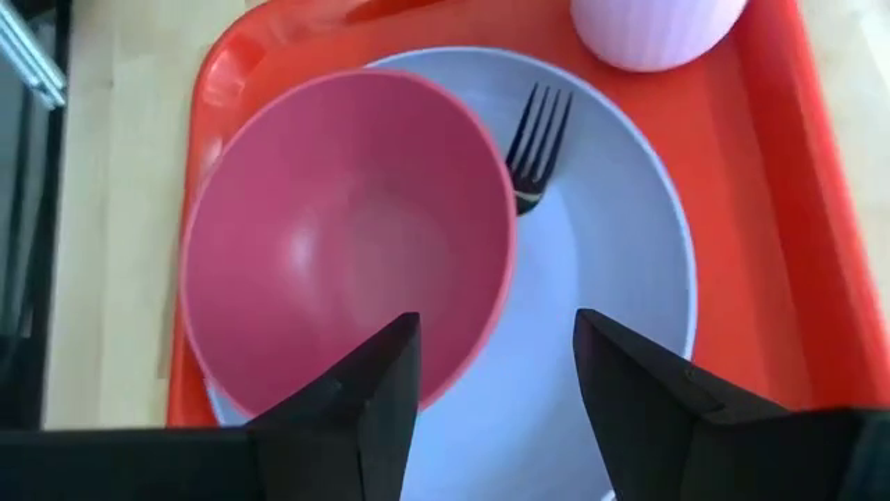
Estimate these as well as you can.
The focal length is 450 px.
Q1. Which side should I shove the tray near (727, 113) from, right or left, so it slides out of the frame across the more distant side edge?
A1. right

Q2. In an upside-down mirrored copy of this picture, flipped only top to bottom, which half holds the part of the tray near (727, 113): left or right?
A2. right

